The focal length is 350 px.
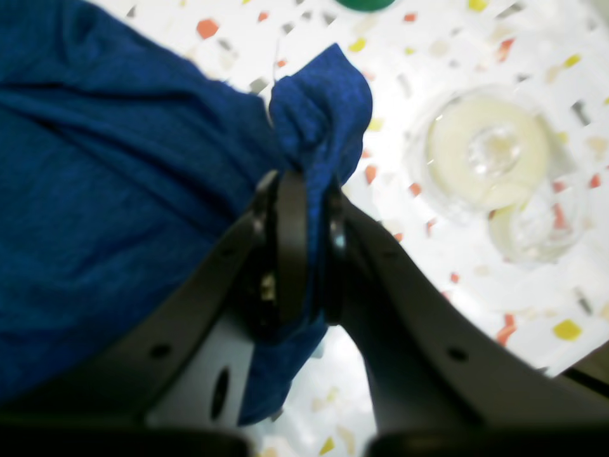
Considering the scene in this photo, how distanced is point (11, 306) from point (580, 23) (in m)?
0.342

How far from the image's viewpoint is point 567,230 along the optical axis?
0.192 m

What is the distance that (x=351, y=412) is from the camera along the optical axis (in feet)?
0.593

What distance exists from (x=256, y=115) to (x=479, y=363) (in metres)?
0.157

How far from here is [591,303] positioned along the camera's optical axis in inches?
7.38

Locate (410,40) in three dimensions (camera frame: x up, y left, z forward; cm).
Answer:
(11.0, -6.2, 20.3)

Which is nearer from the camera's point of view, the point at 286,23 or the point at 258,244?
the point at 258,244

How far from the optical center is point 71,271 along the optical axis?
164 mm

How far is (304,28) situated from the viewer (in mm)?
202

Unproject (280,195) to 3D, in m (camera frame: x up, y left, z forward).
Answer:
(0.009, 0.007, 0.100)

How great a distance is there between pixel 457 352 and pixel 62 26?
22.5 centimetres

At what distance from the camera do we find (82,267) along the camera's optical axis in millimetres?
165

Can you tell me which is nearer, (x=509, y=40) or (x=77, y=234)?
(x=77, y=234)

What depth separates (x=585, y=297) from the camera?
188 mm

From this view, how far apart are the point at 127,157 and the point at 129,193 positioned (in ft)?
0.059

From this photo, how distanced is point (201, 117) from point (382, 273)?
139 mm

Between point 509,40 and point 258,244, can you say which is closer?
point 258,244

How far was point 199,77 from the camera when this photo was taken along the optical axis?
181 mm

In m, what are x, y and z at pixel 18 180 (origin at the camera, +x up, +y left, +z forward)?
(0.023, 0.139, 0.168)

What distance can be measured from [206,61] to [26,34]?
8.8 centimetres

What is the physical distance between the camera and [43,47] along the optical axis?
0.570 feet

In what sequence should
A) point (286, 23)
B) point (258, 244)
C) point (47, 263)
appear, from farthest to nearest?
point (286, 23) → point (47, 263) → point (258, 244)

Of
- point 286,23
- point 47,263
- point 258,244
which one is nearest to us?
point 258,244
